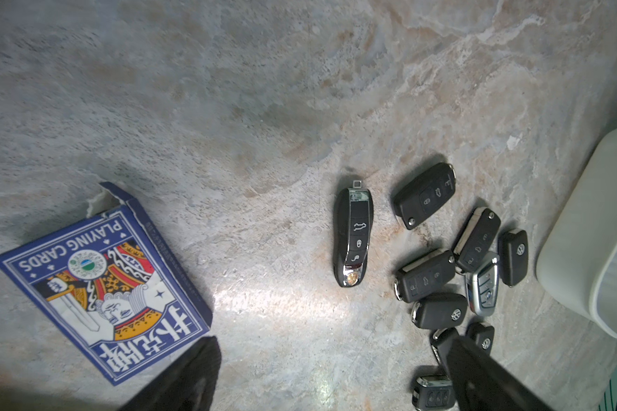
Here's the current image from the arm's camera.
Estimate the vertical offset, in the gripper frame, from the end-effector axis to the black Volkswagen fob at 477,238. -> For the arm to point straight at the black Volkswagen fob at 477,238, its up/down shift in the gripper's own frame is 39 millimetres down.
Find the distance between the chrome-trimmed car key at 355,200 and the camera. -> The chrome-trimmed car key at 355,200 sits about 177 millimetres away.
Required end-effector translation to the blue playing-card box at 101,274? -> About 123 millimetres to the left, 4 millimetres up and 36 millimetres forward.
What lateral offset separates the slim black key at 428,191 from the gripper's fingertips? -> About 81 millimetres to the right.
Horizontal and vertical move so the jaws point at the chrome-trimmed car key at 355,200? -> Just 18 millimetres to the right and 16 millimetres up.
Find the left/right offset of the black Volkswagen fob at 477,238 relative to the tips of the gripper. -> 145 millimetres to the right to line up with the black Volkswagen fob at 477,238.
